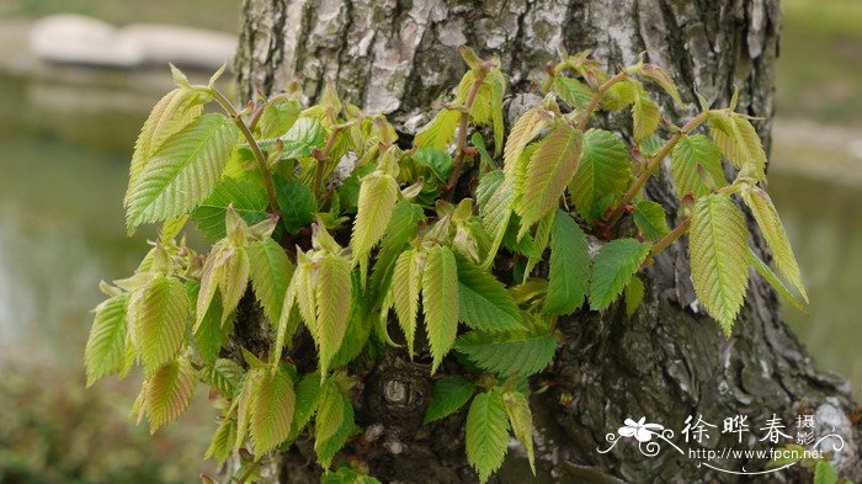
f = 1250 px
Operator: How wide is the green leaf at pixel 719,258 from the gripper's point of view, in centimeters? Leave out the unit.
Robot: 2.3
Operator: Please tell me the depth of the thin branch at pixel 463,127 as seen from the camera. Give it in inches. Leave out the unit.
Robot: 22.4
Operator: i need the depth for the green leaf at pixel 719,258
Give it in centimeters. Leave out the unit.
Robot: 51.2
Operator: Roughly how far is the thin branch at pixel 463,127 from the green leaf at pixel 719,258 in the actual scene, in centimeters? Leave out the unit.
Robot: 13.2
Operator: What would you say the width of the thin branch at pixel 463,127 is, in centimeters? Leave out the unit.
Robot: 0.4
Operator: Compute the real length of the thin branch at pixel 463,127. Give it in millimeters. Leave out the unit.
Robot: 62
